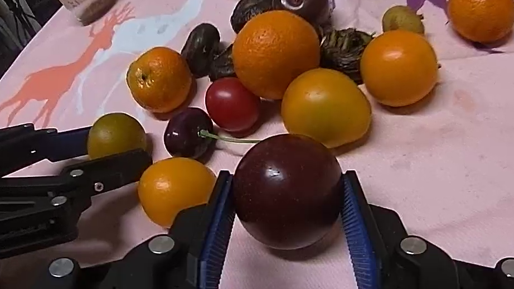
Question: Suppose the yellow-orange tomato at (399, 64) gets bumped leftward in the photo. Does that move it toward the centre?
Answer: yes

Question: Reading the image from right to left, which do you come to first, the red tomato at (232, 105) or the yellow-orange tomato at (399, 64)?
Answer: the yellow-orange tomato

